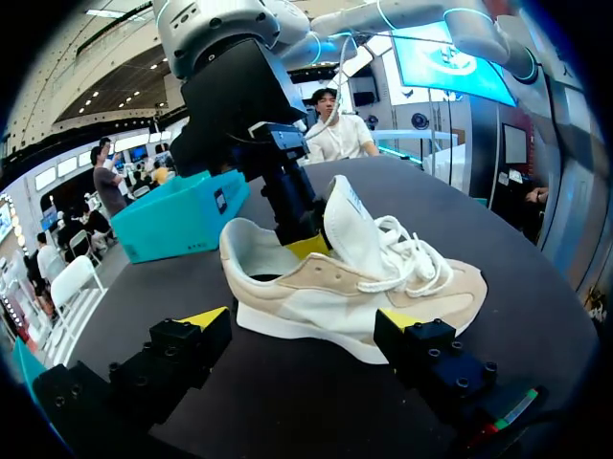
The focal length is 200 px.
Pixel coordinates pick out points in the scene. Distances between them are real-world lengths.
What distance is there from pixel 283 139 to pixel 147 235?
16.77 inches

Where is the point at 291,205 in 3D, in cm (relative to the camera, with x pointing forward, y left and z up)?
(14.2, 0.9, 2.1)

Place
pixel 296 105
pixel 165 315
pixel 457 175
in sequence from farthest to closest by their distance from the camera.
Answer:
pixel 457 175 → pixel 165 315 → pixel 296 105

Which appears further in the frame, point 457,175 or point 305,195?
point 457,175

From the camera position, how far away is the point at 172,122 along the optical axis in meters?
5.563

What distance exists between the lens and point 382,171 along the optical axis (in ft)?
2.214

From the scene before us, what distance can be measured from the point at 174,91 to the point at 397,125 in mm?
7447

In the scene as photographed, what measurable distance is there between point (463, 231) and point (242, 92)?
1.321ft

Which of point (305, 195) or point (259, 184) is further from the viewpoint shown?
point (259, 184)

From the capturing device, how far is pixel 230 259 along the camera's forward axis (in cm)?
18.1

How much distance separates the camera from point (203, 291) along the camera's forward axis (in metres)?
0.289

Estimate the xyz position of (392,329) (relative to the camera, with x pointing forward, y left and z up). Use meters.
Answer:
(0.080, -0.041, -0.044)

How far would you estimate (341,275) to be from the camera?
5.33 inches

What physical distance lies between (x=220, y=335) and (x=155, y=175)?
18.872 feet

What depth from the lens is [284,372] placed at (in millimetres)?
166

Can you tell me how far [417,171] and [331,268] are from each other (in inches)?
27.14

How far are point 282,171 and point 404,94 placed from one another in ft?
15.705

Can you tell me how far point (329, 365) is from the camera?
0.167 m

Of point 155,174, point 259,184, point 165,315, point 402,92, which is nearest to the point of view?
point 165,315

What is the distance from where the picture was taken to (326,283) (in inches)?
5.53

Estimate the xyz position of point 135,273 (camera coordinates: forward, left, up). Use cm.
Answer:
(36.5, 41.6, -9.6)

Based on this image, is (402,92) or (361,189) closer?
(361,189)

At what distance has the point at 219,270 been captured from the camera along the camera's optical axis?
33.3 cm
